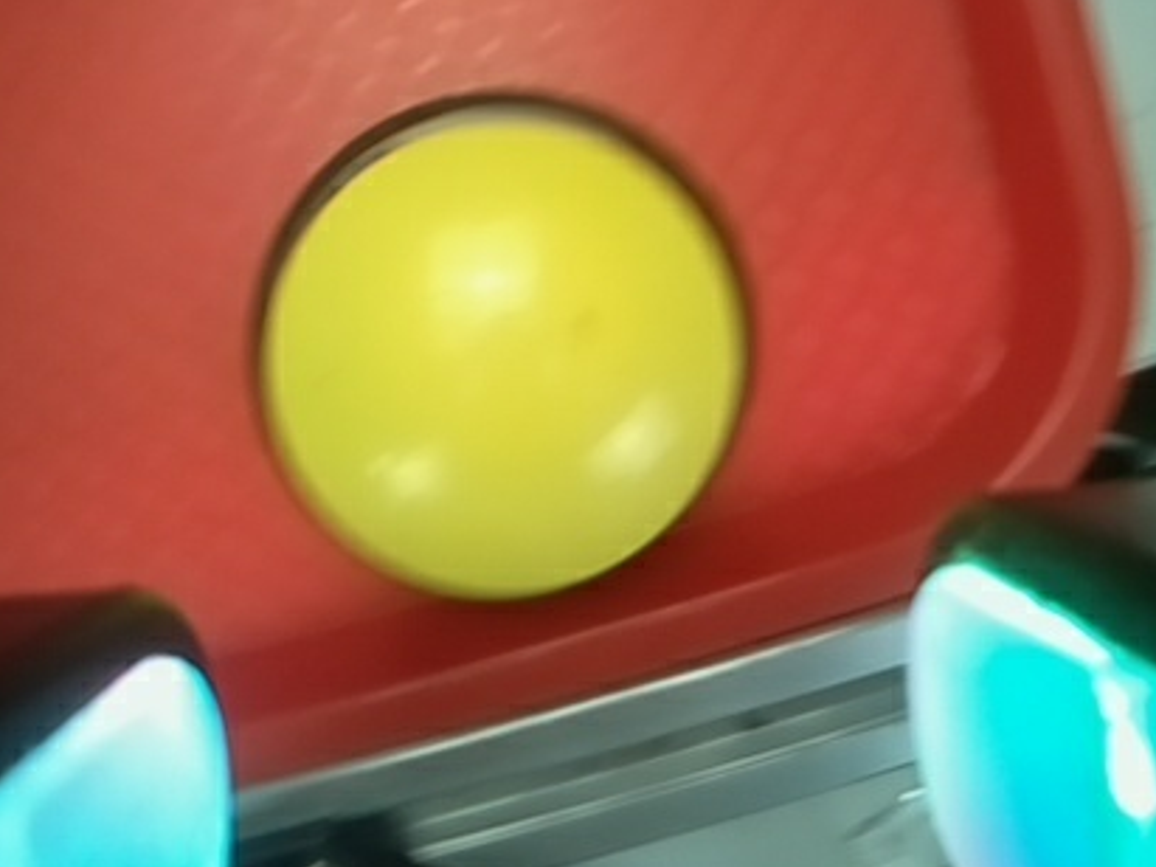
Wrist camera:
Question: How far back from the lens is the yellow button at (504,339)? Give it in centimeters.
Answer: About 13.6 centimeters from the camera.

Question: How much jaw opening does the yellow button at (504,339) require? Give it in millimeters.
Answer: I'd say 72 millimeters.

